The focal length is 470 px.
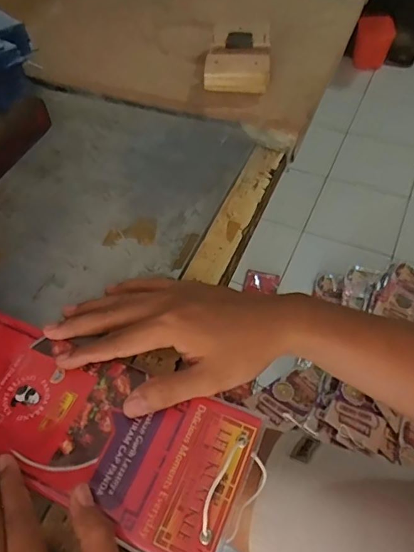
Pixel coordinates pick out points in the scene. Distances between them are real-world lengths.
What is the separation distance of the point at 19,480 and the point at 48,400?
0.197 feet

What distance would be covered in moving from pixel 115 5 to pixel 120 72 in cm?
19.0

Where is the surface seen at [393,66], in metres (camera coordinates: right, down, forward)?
(0.971, -1.095, 2.471)

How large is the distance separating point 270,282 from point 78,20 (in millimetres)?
1008

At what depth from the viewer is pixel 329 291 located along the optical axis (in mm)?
1446

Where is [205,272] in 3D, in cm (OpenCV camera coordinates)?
(-0.2, -0.4, 42.5)

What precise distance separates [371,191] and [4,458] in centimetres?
181.4

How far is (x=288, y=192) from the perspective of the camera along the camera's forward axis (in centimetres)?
204.3

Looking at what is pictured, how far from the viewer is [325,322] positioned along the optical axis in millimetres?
368

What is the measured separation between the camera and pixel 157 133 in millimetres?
541

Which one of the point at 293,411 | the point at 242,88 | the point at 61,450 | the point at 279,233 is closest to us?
the point at 61,450

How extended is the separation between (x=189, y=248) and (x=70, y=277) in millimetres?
113

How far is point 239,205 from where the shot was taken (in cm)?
47.5

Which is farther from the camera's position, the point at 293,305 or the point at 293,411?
the point at 293,411

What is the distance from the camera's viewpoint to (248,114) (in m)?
0.555

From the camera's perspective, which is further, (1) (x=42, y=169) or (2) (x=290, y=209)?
(2) (x=290, y=209)

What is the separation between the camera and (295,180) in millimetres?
2013

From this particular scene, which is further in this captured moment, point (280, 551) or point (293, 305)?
point (280, 551)

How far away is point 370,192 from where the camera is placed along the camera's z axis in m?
1.878

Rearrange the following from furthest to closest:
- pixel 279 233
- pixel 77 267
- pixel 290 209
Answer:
pixel 290 209 > pixel 279 233 > pixel 77 267

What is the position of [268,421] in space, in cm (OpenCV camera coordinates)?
(15.2, 36.1, 117.6)

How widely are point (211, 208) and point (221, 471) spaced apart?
0.250 metres

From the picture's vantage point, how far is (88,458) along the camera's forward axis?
0.319 metres
